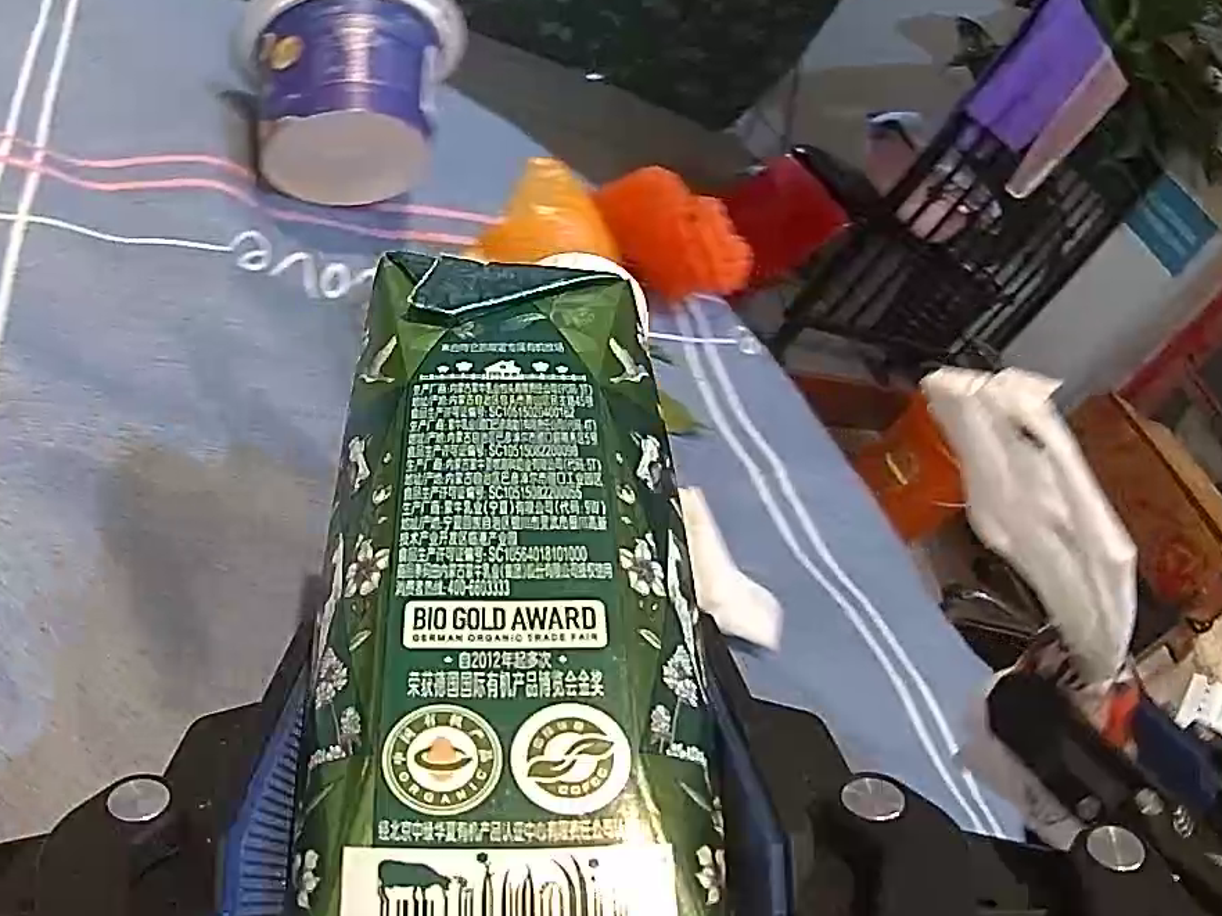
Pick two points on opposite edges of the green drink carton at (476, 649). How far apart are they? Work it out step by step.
Actual size ≈ 4.8 cm
Opposite edges: (313, 649), (703, 649)
Apparent size = 703 - 313 = 390 px
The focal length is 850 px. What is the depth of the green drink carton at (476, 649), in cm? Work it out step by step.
Depth = focal length * actual size / apparent size = 850 * 4.8 / 390 = 10.5 cm
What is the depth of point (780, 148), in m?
2.754
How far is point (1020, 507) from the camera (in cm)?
16.1
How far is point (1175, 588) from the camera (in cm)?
123.2
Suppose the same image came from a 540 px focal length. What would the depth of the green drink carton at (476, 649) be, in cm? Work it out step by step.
Depth = focal length * actual size / apparent size = 540 * 4.8 / 390 = 6.6 cm
